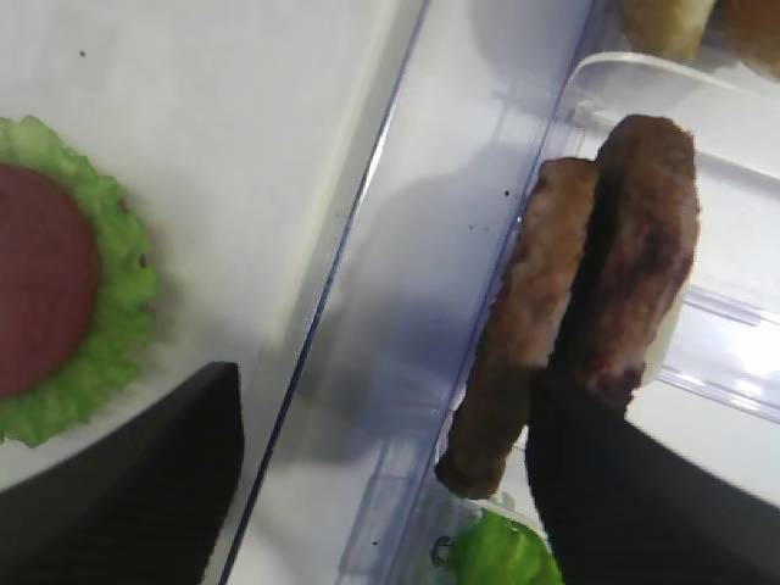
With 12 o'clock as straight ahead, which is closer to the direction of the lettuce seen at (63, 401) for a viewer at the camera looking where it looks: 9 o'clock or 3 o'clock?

9 o'clock

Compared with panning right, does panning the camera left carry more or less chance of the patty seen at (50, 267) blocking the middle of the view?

More

